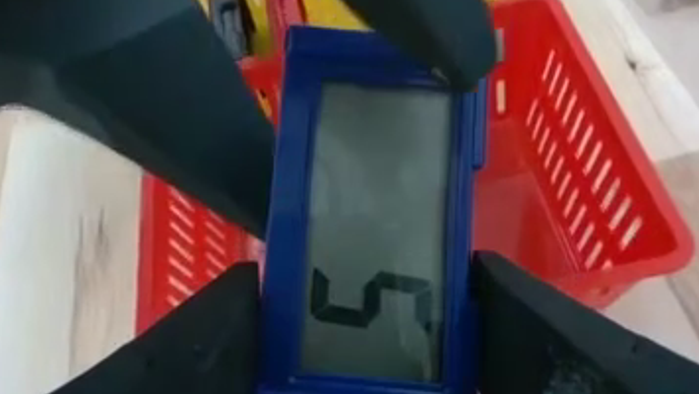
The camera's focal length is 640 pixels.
**How far would I have to move to get from the surface at (575, 83) to the blue flat rectangular digital clock at pixel (375, 243) in a straight line?**
0.141 m

**How far into the scene is the surface at (373, 14), counting from the camera?**
0.075 m

**Is the surface at (575, 83) or is the surface at (347, 89) the farther one from the camera?**
the surface at (575, 83)

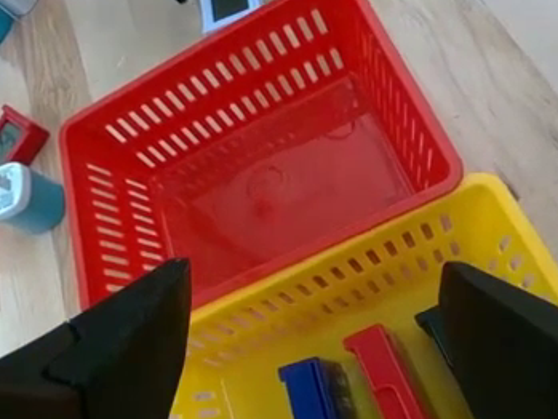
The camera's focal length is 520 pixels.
**How far would I have to move to get from the surface at (342, 207) to the yellow tray at pixel (509, 245) in a straight line?**
0.085 m

**How far into the scene is the yellow tray at pixel (509, 245), counting from the camera?**
0.171 m

**Is the surface at (237, 173) or is the surface at (534, 192) the farther one from the camera?**
the surface at (237, 173)

